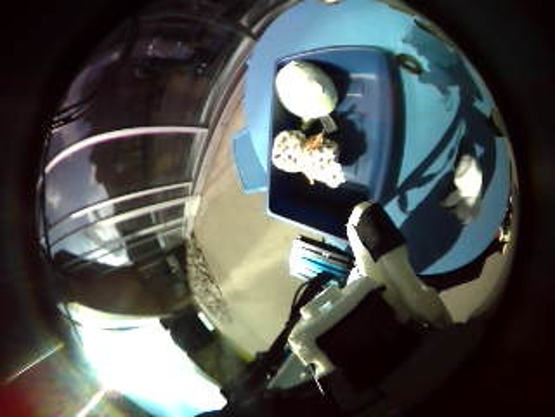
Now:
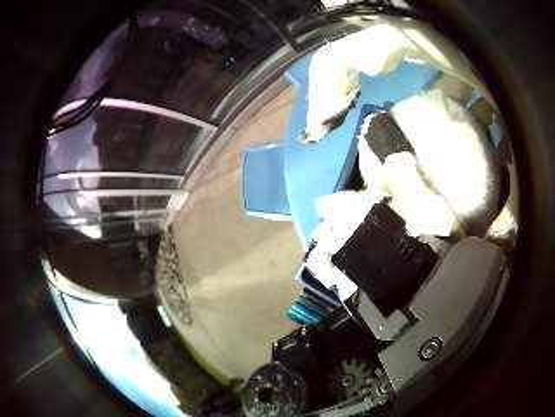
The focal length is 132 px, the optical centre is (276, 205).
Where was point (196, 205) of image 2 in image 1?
[210, 205]
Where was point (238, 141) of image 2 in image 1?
[230, 134]
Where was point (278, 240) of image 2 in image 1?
hidden
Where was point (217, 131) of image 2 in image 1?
[209, 132]
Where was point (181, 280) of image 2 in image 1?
[213, 280]
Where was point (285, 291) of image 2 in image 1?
hidden
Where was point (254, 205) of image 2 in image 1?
[252, 184]
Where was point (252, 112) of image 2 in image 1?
[234, 105]
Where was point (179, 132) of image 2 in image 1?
[176, 144]
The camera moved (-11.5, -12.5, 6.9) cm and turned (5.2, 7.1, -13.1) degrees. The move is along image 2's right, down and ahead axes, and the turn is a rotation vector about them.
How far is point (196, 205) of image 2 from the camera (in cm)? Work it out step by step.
In image 1: (210, 205)
Lens distortion: too large to triangulate
Depth ≈ 218.8 cm
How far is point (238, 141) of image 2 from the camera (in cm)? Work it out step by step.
In image 1: (230, 134)
Lens distortion: too large to triangulate
Depth ≈ 149.2 cm
